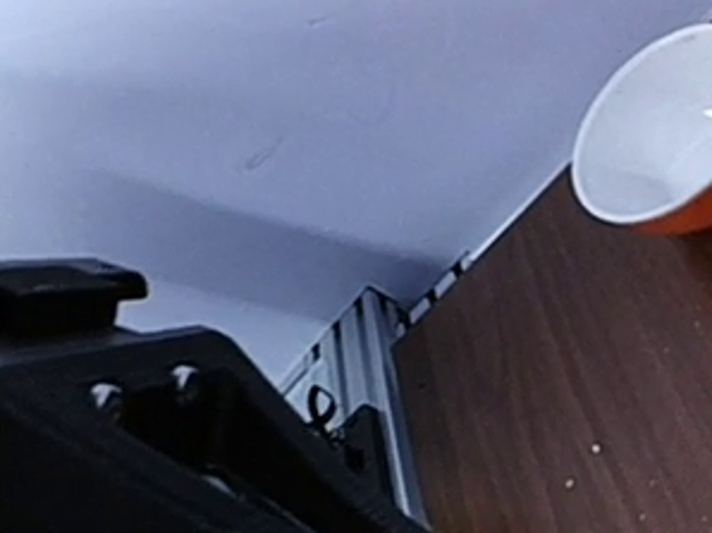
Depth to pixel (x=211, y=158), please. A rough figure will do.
57 centimeters
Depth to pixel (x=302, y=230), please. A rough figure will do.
61 centimeters
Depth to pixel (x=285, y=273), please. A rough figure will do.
63 centimeters
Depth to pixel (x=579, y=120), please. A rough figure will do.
56 centimeters
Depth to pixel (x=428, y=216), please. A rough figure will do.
61 centimeters
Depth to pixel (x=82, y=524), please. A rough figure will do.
10 centimeters
